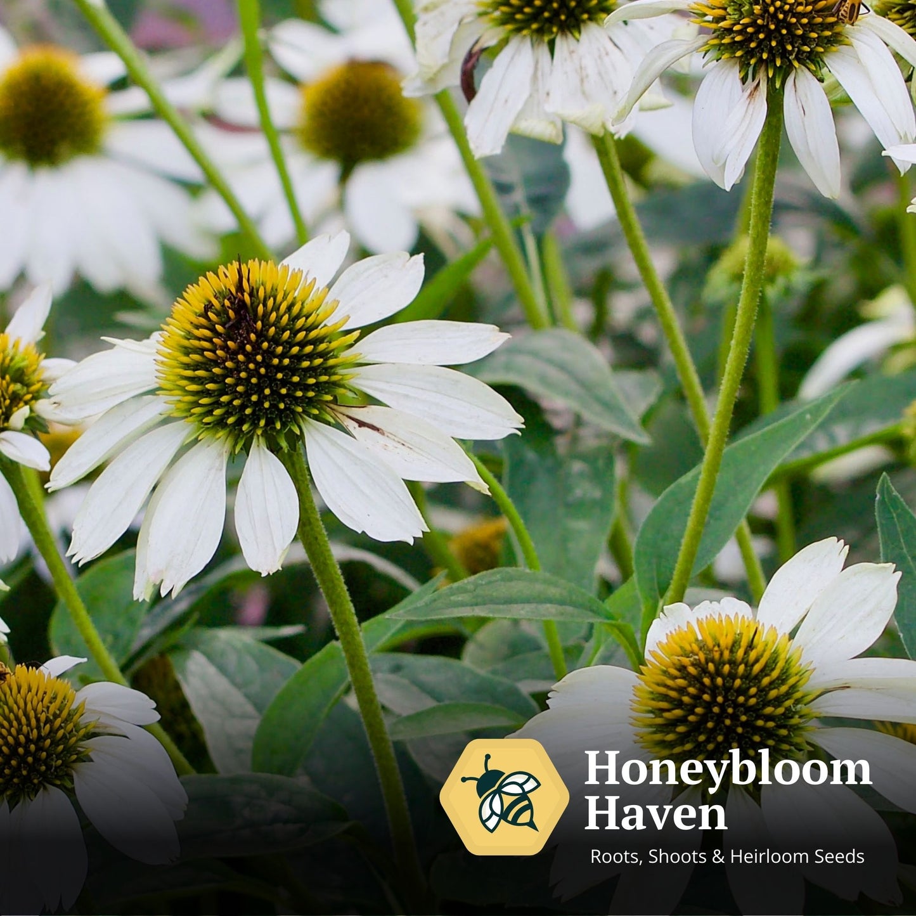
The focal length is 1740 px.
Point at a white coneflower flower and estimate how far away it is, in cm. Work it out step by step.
Location: (270, 405)
Edge pixels: (51, 482), (504, 335)
Size in the image = sqrt((504 - 51)^2 + (482 - 335)^2) = 476 px
Real size ≈ 9.0 cm
Distance from the camera = focal length * real size / size in the image = 1740 * 9.0 / 476 = 32.9 cm
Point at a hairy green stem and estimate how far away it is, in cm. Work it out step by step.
Location: (737, 341)
Edge pixels: (683, 598), (781, 96)
Size in the image = sqrt((781 - 683)^2 + (598 - 96)^2) = 511 px
Real size ≈ 9.5 cm
Distance from the camera = focal length * real size / size in the image = 1740 * 9.5 / 511 = 32.3 cm
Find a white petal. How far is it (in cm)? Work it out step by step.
Location: (442, 399)
Edge pixels: (355, 371), (522, 424)
Size in the image = sqrt((522 - 355)^2 + (424 - 371)^2) = 175 px
Real size ≈ 3.2 cm
Distance from the camera = focal length * real size / size in the image = 1740 * 3.2 / 175 = 31.8 cm
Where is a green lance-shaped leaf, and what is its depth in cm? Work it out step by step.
Location: (724, 498)
Edge pixels: (636, 577), (844, 388)
Size in the image = sqrt((844 - 636)^2 + (577 - 388)^2) = 281 px
Real size ≈ 5.7 cm
Distance from the camera = focal length * real size / size in the image = 1740 * 5.7 / 281 = 35.3 cm
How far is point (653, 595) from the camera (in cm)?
34.7
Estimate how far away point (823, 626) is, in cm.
31.3
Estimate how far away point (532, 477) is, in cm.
42.7
